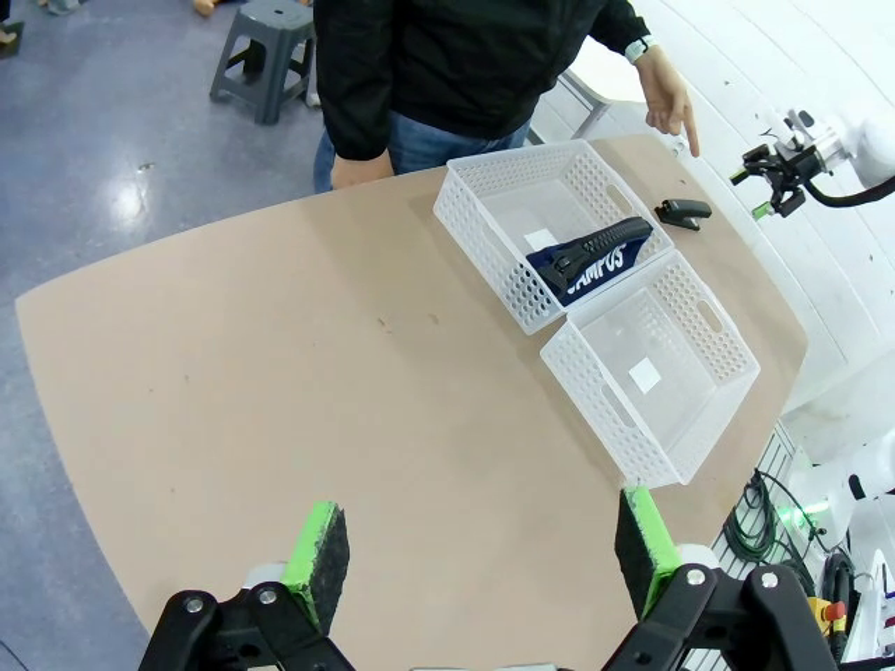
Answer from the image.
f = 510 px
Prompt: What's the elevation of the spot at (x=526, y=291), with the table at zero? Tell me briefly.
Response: Its height is 0.044 meters.

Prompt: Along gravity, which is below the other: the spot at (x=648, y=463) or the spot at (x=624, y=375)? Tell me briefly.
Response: It's the spot at (x=624, y=375).

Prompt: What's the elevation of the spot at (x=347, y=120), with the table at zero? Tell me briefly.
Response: It's 0.021 meters up.

